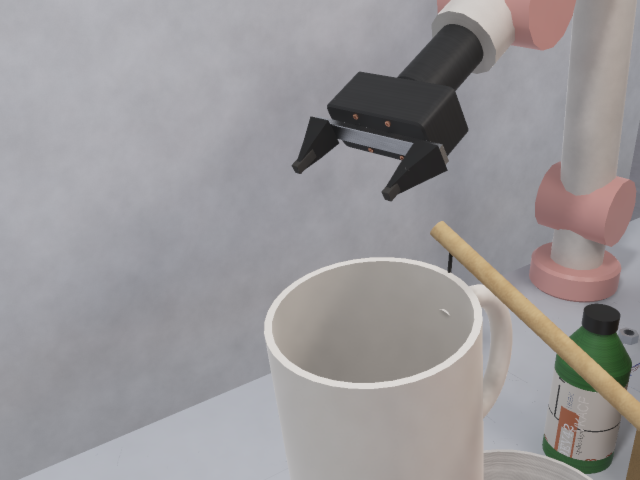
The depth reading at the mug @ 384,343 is 37.1 centimeters.
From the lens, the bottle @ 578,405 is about 70.2 centimeters away.
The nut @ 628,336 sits 91.7 centimeters from the camera.
